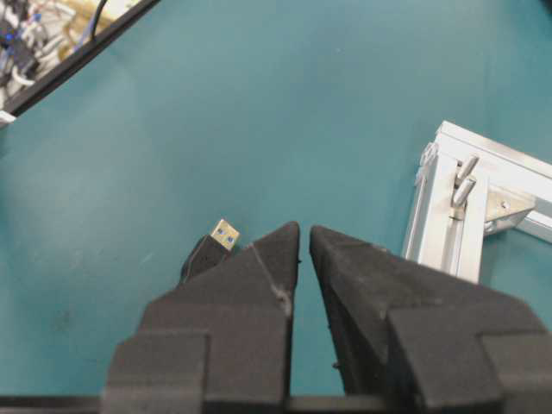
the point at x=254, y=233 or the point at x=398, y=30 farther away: the point at x=398, y=30
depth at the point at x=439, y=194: 10.6 inches
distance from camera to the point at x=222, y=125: 11.6 inches
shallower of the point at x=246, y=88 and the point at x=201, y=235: the point at x=201, y=235
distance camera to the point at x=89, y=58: 11.7 inches
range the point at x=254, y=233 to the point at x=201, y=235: 1.0 inches
